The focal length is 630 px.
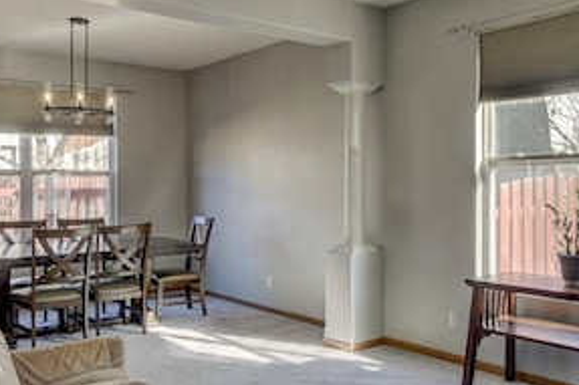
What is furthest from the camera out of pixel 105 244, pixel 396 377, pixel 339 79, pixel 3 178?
pixel 3 178

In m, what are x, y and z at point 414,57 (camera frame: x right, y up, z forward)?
(0.95, 1.01, 4.58)

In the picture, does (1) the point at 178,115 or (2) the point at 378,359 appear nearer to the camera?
(2) the point at 378,359

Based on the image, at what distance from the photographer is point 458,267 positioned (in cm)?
427

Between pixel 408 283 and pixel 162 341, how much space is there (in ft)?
6.82

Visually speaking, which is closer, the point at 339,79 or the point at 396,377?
the point at 396,377

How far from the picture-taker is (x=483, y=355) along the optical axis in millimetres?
4115

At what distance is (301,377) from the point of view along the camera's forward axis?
13.7 ft

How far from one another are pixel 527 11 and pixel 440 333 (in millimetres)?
2302

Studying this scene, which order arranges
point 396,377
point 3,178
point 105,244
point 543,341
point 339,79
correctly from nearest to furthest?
point 543,341
point 396,377
point 339,79
point 105,244
point 3,178

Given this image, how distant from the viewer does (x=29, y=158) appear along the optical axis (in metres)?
7.04

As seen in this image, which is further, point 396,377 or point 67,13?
point 67,13

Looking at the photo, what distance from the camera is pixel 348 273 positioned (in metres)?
4.81

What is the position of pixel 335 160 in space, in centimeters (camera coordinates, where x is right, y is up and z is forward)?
(45, 29, 565)

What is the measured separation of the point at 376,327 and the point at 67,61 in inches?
175

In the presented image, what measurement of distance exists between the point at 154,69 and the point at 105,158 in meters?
1.17

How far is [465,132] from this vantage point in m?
4.20

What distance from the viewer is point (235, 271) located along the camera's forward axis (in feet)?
23.1

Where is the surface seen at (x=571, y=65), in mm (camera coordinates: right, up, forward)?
(1687, 758, 3511)

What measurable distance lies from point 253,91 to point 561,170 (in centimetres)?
376

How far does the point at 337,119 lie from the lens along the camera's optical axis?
18.4 feet

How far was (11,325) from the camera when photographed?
5705 millimetres

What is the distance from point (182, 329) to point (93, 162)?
8.26 feet
